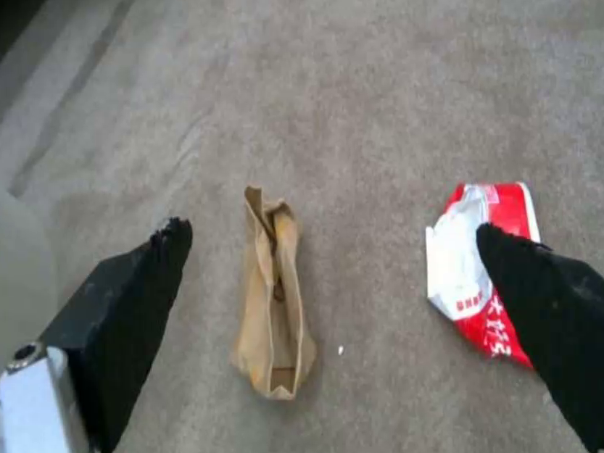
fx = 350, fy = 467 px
Question: Give the 3D distance separating the spot at pixel column 439, row 95 and the spot at pixel column 170, row 424. I need it in centimeters.
Answer: Approx. 45.2 centimetres.

Question: For this image, determine the depth of the spot at pixel column 439, row 95. I need it in centimeters.
Answer: Approx. 48.0 centimetres.

Question: Tell me the distance between the camera and the spot at pixel column 518, row 390. I need it in centimeters.
Answer: Approx. 30.2 centimetres.

